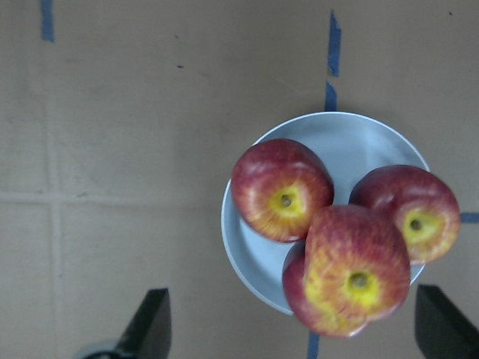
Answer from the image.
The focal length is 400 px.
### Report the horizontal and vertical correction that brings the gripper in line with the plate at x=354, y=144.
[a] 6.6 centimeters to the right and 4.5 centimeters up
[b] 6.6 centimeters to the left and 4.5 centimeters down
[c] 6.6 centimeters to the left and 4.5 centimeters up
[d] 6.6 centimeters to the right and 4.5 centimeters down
a

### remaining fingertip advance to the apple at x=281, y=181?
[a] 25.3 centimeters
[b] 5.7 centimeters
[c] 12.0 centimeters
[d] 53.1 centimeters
c

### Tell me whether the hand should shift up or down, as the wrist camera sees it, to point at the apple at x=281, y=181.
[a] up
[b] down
a

